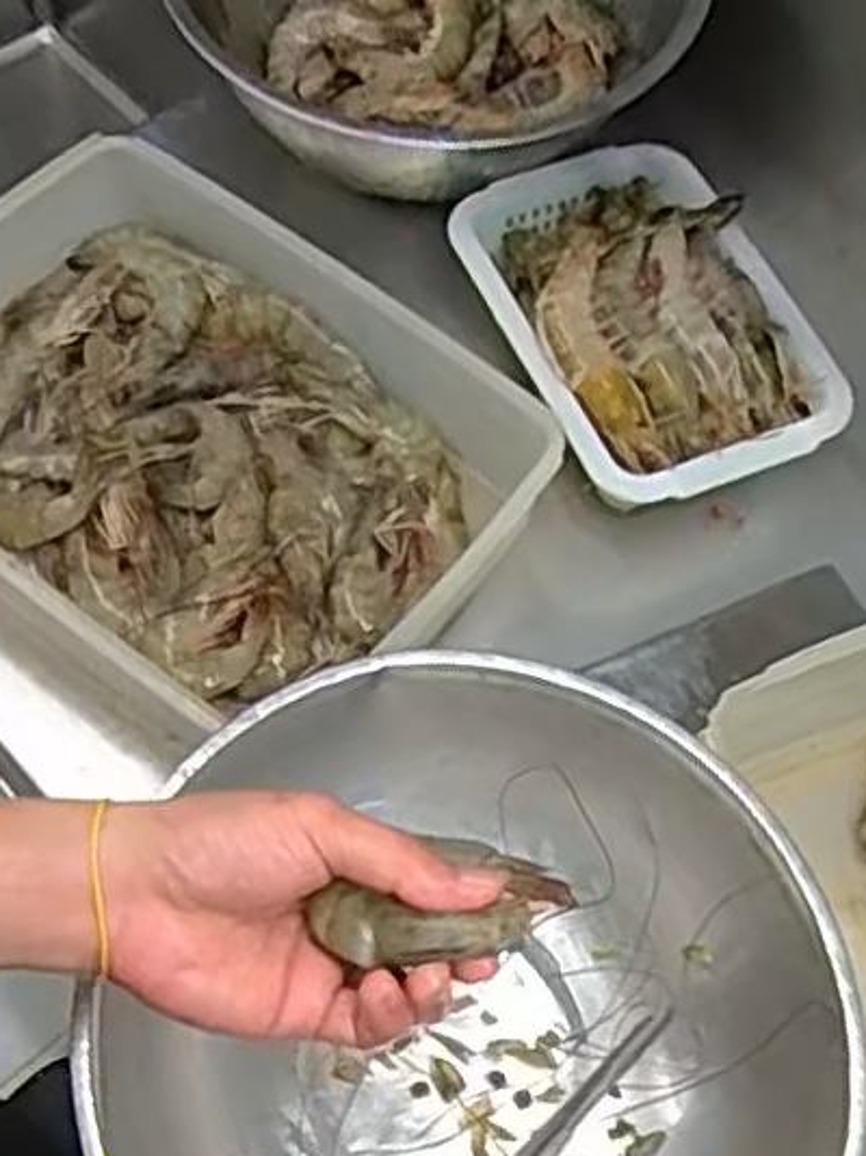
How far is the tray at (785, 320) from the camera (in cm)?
74.3
